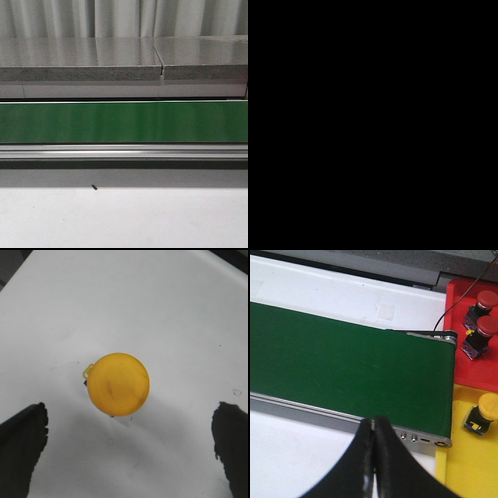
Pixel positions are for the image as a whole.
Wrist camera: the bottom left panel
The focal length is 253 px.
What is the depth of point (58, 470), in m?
0.207
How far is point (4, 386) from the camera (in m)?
0.212
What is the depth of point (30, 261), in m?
0.237
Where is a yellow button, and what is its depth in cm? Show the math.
Pixel: (119, 384)
Opposite edges: (102, 357), (135, 411)
Span in pixels = sqrt((135 - 102)^2 + (411 - 357)^2) = 63 px
Physical span ≈ 3.9 cm
Distance = focal length * physical span / span in pixels = 253 * 3.9 / 63 = 15.7 cm
